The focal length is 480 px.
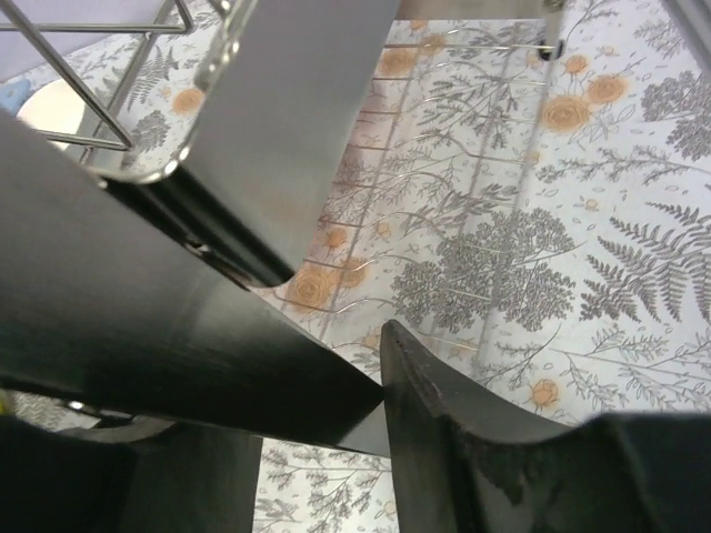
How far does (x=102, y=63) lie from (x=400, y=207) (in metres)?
0.511

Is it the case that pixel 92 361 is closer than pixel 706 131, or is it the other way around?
pixel 92 361

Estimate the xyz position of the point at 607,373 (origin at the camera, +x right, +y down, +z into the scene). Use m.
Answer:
(0.182, 0.078, 0.358)

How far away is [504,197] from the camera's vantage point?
0.428 meters

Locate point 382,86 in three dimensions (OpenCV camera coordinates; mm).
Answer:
(28, -190, 510)

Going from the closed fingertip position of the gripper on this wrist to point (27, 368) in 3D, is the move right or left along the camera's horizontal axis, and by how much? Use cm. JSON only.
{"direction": "left", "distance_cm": 2.7}

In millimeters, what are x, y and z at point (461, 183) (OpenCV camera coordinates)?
(96, -75, 444)

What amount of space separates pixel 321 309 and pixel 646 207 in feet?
0.914

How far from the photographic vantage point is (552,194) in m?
0.418

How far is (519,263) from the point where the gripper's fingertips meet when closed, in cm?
29.4

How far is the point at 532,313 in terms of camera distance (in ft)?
1.268

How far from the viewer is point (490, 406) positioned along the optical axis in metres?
0.086

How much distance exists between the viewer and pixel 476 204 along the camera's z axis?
43.3 cm

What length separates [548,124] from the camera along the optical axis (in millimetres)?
442

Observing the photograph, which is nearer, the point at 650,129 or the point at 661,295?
the point at 661,295

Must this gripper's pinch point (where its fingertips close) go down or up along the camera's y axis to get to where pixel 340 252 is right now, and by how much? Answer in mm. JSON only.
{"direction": "up", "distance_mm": 33}

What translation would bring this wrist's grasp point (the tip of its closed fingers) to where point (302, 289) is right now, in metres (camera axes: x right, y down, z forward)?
(-0.040, 0.001, 0.300)

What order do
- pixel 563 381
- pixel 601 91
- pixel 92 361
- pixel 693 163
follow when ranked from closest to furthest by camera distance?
pixel 92 361 → pixel 563 381 → pixel 693 163 → pixel 601 91

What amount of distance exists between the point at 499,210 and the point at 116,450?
41.7 cm

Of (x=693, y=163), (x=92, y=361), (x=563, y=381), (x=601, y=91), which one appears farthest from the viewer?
(x=601, y=91)

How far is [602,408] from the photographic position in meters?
0.350

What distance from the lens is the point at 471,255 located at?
1.368 ft

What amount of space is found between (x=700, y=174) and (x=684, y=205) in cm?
3.0

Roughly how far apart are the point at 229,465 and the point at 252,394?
1.3cm

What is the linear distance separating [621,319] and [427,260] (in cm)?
15.4

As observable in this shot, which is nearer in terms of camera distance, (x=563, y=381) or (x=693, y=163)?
(x=563, y=381)

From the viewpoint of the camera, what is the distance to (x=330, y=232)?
463 millimetres
